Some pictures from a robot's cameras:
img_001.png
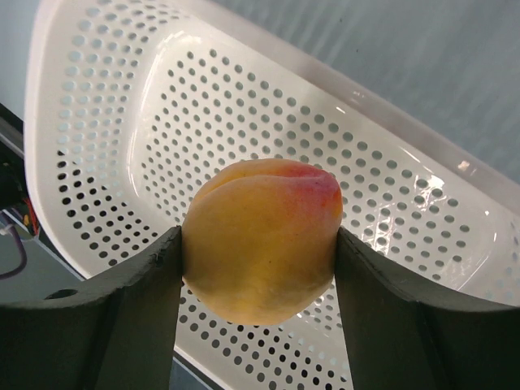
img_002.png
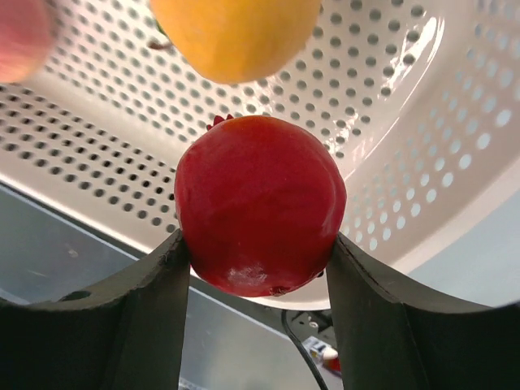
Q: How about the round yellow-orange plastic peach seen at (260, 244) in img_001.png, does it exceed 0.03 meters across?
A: yes
